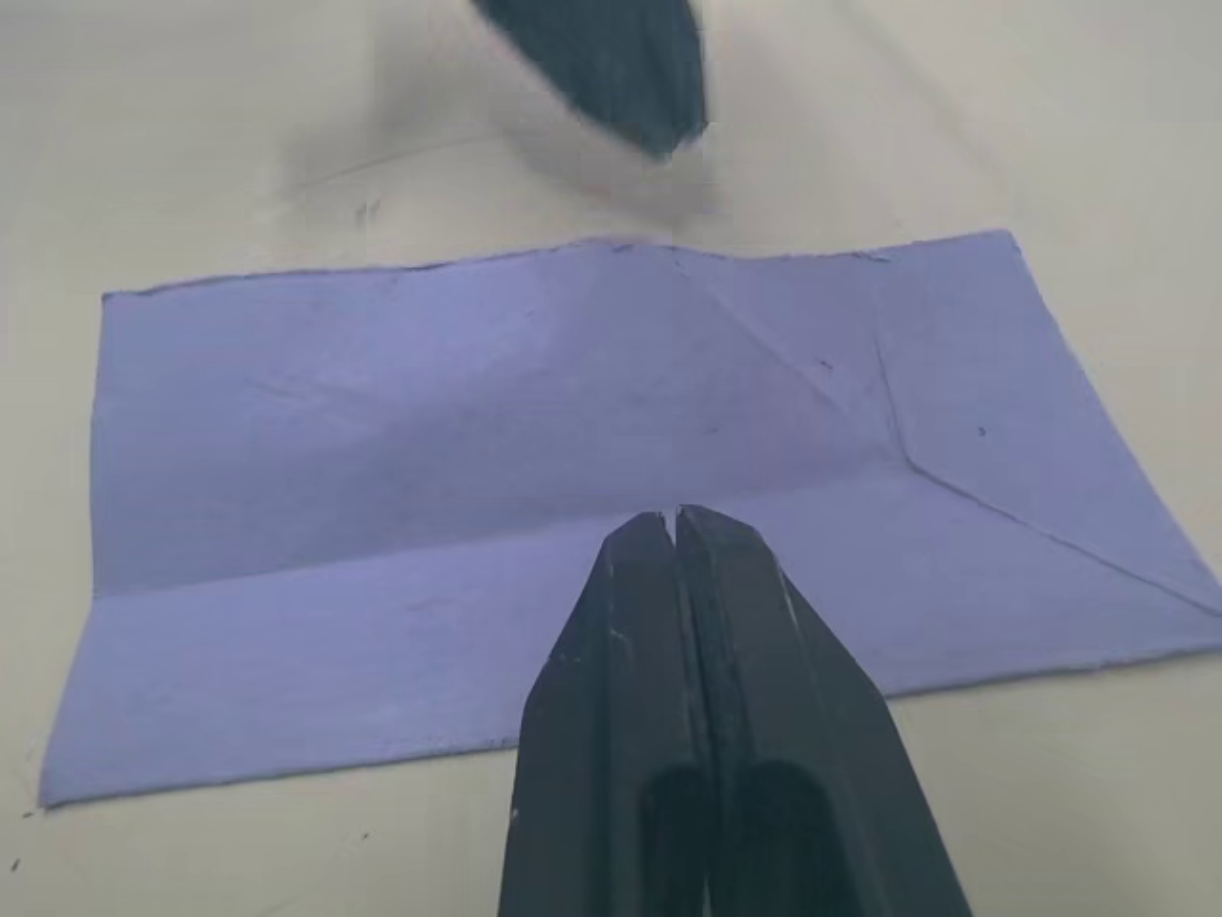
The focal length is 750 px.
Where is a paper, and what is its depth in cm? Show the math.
Location: (367, 476)
Edge pixels: (95, 547), (1106, 417)
Span in pixels = √((1106 - 95)² + (547 - 417)²) = 1019 px
Physical span ≈ 15.7 cm
Distance = focal length · physical span / span in pixels = 750 · 15.7 / 1019 = 11.6 cm
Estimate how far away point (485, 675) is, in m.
0.096
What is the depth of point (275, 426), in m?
0.118
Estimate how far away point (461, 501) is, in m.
0.112
